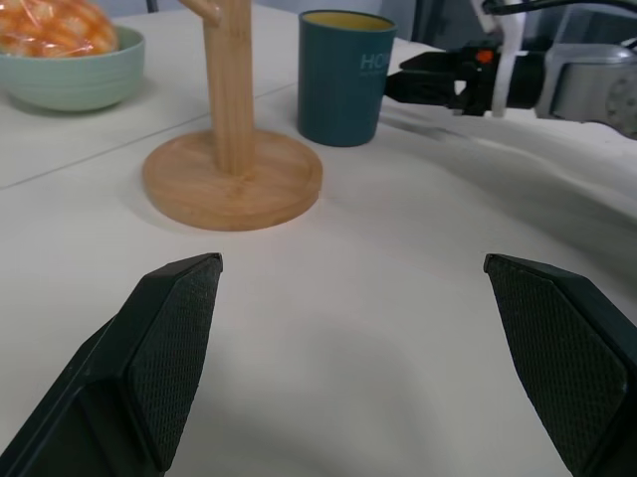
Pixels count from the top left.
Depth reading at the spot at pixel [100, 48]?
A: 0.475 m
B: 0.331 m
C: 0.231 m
B: 0.331 m

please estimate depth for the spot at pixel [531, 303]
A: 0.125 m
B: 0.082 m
B: 0.082 m

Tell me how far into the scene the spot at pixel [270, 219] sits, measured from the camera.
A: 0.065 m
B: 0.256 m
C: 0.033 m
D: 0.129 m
B: 0.256 m

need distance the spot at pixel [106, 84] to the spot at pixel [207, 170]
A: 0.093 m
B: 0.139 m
B: 0.139 m

